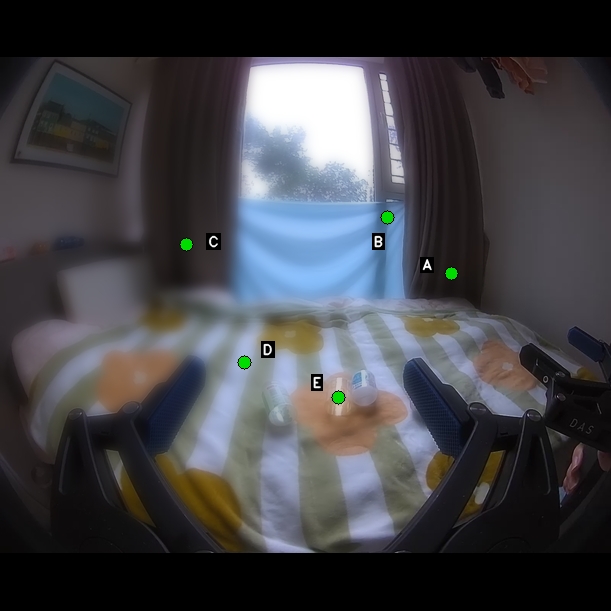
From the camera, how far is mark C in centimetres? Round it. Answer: 114
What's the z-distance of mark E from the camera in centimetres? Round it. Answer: 49
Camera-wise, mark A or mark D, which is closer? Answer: mark D
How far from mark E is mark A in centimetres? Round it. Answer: 120
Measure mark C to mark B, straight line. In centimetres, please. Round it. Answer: 119
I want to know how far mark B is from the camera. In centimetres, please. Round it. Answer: 136
